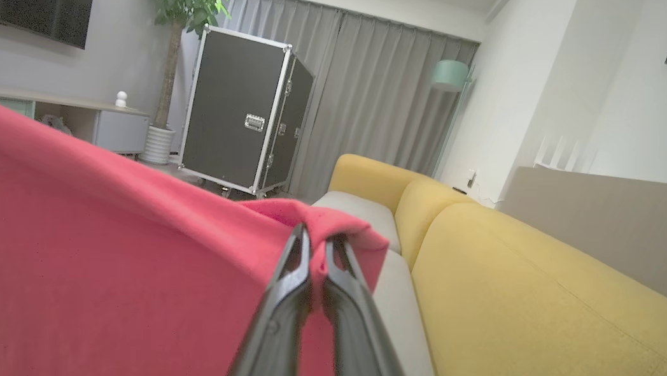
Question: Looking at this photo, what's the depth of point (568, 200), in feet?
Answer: 3.5

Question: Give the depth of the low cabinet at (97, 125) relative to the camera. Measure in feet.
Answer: 7.1

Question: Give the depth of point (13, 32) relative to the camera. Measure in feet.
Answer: 5.8

